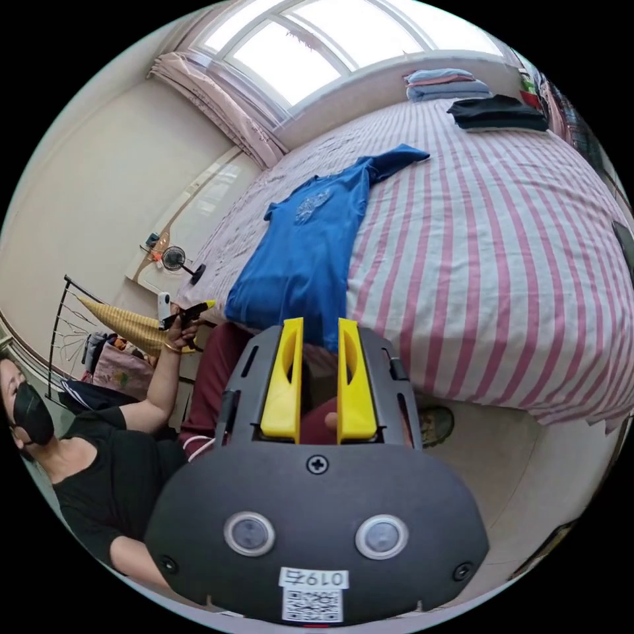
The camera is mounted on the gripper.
**Question:** Range to the spot at pixel <246, 238> in inches? Answer in JSON.
**Answer:** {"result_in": 43.9}

**Question:** From where the camera stands, is the spot at pixel <454, 310> or the spot at pixel <216, 398> closer? Answer in JSON.
**Answer:** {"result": "spot at pixel <454, 310>"}

**Question:** Using depth, how far is the spot at pixel <301, 206> from the spot at pixel <246, 238> in inches? Answer in JSON.
**Answer:** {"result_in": 22.7}

**Question:** Is the spot at pixel <390, 311> more in the foreground than the spot at pixel <301, 206>? Answer in JSON.
**Answer:** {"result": true}

**Question:** Which is further off, the spot at pixel <222, 228> or the spot at pixel <232, 271>? Answer in JSON.
**Answer:** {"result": "spot at pixel <222, 228>"}

